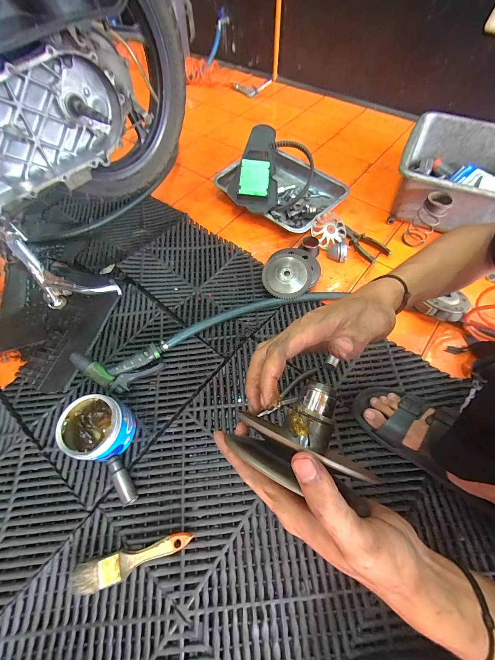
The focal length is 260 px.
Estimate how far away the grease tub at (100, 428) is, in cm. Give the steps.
Edges: (55, 428), (136, 428)
True size across the view ≈ 14.5 cm
Apparent size = 136 - 55 = 81 px
Distance from the camera = focal length × true size / apparent size = 260 × 14.5 / 81 = 46.5 cm
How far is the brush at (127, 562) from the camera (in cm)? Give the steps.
Edges: (69, 582), (194, 537)
True size across the view ≈ 20.3 cm
Apparent size = √((194 - 69)² + (582 - 537)²) = 133 px
Distance from the camera = focal length × true size / apparent size = 260 × 20.3 / 133 = 39.7 cm
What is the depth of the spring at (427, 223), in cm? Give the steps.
Edges: (445, 192), (409, 246)
True size across the view ≈ 16.4 cm
Apparent size = √((445 - 409)² + (246 - 192)²) = 65 px
Distance from the camera = focal length × true size / apparent size = 260 × 16.4 / 65 = 65.6 cm
